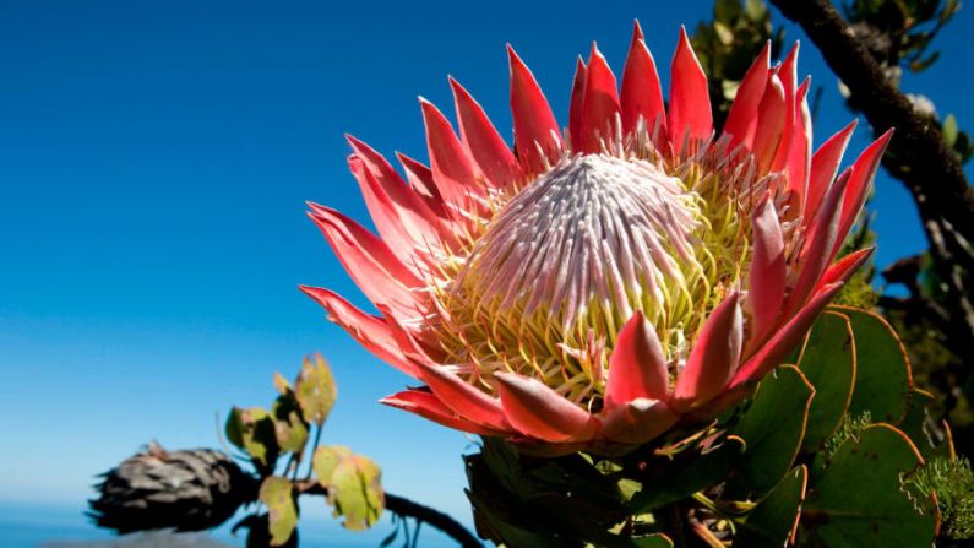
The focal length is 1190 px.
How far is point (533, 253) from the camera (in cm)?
42.0
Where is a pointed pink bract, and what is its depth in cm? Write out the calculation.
Position in the image: (687, 97)
Edge pixels: (680, 148), (684, 28)
Span in pixels = sqrt((684 - 680)**2 + (148 - 28)**2) = 120 px
Physical span ~ 4.4 cm
Depth = focal length * physical span / span in pixels = 1190 * 4.4 / 120 = 43.6 cm
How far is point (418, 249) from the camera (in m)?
0.464
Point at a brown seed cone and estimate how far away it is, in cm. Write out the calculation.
Position in the image: (172, 490)
Edge pixels: (88, 502), (256, 481)
Span in pixels = sqrt((256 - 88)**2 + (502 - 481)**2) = 169 px
Physical span ~ 9.3 cm
Depth = focal length * physical span / span in pixels = 1190 * 9.3 / 169 = 65.5 cm
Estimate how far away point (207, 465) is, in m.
0.661
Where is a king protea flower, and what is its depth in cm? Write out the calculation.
Position in the image: (602, 249)
Edge pixels: (332, 318), (866, 185)
Span in pixels = sqrt((866 - 332)**2 + (318 - 185)**2) = 550 px
Physical span ~ 19.1 cm
Depth = focal length * physical span / span in pixels = 1190 * 19.1 / 550 = 41.3 cm
